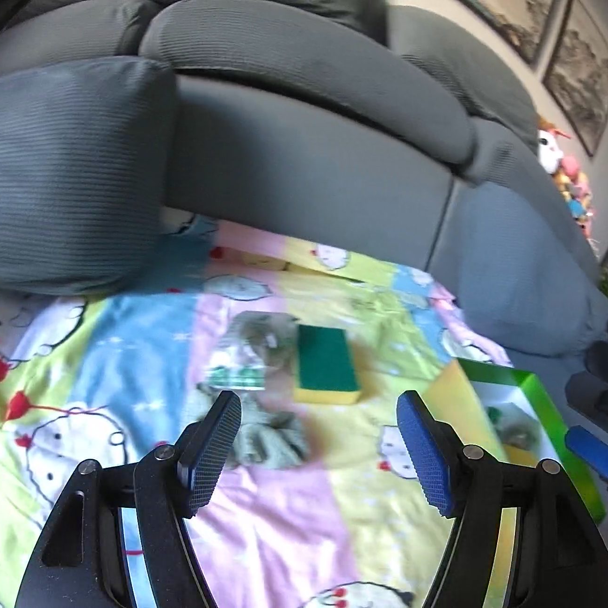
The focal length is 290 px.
- Depth estimate for the sponge, please. I need it in cm.
- 28.4 cm
- Give me the width of the sponge, please. I need it in cm.
- 5.8 cm
- Could you estimate how far the grey cushion at [379, 87] is from the camera? I need it in cm.
- 39.0 cm
